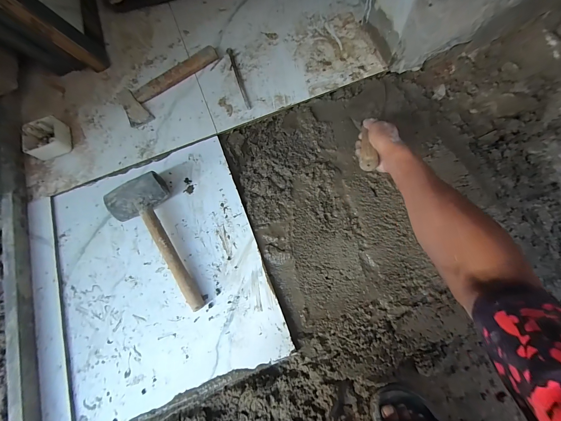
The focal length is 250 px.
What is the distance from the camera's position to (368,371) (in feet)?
1.554

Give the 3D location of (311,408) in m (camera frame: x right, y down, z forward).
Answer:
(0.056, 0.362, 0.465)

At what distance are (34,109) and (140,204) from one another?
461 mm

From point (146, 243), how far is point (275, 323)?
0.321 meters

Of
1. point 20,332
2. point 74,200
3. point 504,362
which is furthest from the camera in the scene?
point 74,200

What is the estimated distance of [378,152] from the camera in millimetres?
456

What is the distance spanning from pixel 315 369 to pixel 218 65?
0.740 meters

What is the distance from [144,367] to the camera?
1.556 feet

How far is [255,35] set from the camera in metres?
0.696

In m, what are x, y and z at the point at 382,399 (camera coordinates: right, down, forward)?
(0.189, 0.350, 0.471)

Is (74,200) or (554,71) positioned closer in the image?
(74,200)

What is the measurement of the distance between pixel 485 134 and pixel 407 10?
369mm

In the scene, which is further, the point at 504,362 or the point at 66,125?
the point at 66,125

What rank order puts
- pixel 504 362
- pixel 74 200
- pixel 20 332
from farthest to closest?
1. pixel 74 200
2. pixel 20 332
3. pixel 504 362

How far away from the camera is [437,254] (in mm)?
328

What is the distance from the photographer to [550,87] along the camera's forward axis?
656mm

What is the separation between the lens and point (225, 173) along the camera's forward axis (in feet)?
1.903

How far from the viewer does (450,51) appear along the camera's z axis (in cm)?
68.2

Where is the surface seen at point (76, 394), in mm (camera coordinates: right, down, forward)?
(-375, 337, 466)

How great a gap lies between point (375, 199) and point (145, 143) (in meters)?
0.553

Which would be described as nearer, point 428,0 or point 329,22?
point 428,0

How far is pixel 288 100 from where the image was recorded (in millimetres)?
623

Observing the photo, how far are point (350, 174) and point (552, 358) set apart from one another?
1.420 feet
